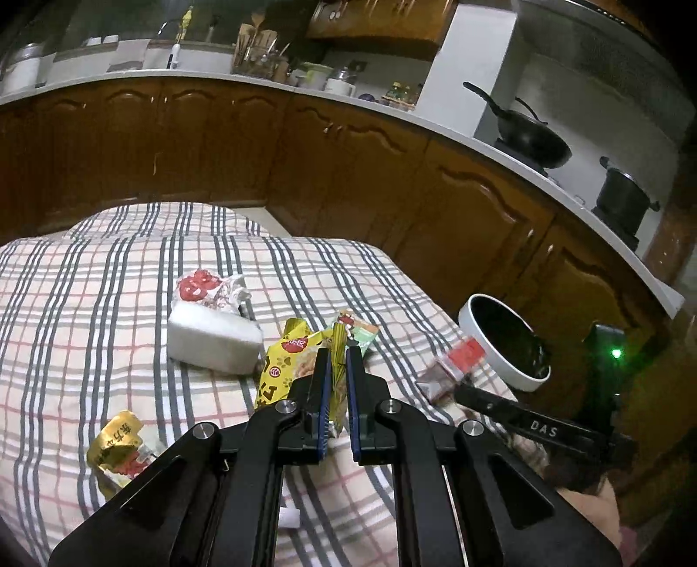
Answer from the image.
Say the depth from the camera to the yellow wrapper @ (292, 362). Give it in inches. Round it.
About 6 inches.
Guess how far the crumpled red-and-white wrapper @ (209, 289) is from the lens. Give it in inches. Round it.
About 9 inches.
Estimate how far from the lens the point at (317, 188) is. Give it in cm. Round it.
About 118 centimetres.
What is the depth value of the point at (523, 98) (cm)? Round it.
About 80 centimetres.
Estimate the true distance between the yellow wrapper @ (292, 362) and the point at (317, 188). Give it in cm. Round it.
About 116 centimetres.
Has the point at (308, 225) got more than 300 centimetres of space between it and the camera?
No.
